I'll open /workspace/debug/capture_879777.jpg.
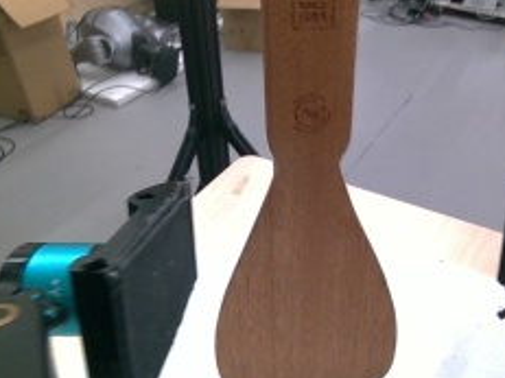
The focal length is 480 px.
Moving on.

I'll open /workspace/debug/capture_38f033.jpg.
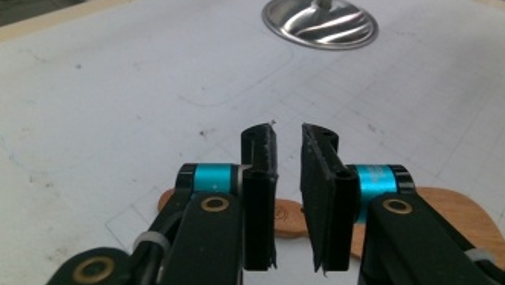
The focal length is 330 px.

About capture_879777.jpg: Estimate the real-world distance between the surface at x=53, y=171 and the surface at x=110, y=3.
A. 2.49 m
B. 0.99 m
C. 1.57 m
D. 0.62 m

C. 1.57 m

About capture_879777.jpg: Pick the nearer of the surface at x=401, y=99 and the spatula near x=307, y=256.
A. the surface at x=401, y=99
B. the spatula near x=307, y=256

B. the spatula near x=307, y=256

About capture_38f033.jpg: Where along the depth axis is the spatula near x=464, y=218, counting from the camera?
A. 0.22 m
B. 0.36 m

A. 0.22 m

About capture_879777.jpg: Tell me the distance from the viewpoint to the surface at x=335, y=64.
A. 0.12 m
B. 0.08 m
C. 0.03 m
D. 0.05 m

A. 0.12 m

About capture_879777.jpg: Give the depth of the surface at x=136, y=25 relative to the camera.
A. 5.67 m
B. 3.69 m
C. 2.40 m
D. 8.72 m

C. 2.40 m

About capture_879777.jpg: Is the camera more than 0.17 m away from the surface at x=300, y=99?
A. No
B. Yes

A. No

